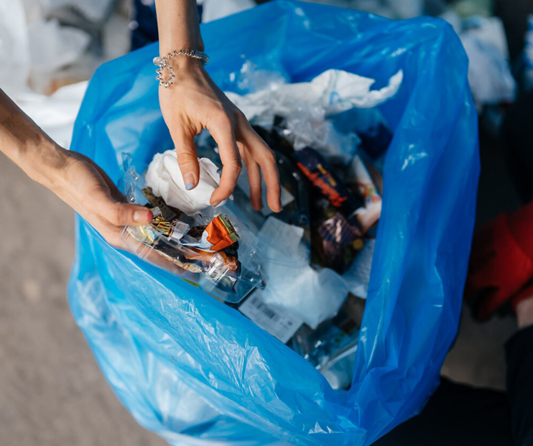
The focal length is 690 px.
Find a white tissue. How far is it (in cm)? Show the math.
Position in the image: (297, 276)
Edges: (263, 225), (326, 319)
Size in pixels = √((326 − 263)² + (319 − 225)²) = 113 px
Real size ≈ 12.8 cm
Depth = focal length × real size / size in pixels = 690 × 12.8 / 113 = 78.2 cm
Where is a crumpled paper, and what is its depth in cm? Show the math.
Position in the image: (316, 94)
Edges: (231, 101), (401, 84)
Size in pixels = √((401 − 231)² + (101 − 84)²) = 171 px
Real size ≈ 20.6 cm
Depth = focal length × real size / size in pixels = 690 × 20.6 / 171 = 83.1 cm
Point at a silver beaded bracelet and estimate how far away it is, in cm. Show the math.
Position in the image: (169, 68)
Edges: (155, 77), (202, 51)
Size in pixels = √((202 − 155)² + (77 − 51)²) = 54 px
Real size ≈ 5.5 cm
Depth = focal length × real size / size in pixels = 690 × 5.5 / 54 = 70.3 cm
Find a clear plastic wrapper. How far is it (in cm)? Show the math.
Position in the image: (192, 245)
Edges: (126, 194), (256, 287)
Size in pixels = √((256 − 126)² + (287 − 194)²) = 160 px
Real size ≈ 15.4 cm
Depth = focal length × real size / size in pixels = 690 × 15.4 / 160 = 66.4 cm
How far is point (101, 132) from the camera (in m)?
0.77
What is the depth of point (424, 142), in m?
0.78
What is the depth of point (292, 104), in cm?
85.8
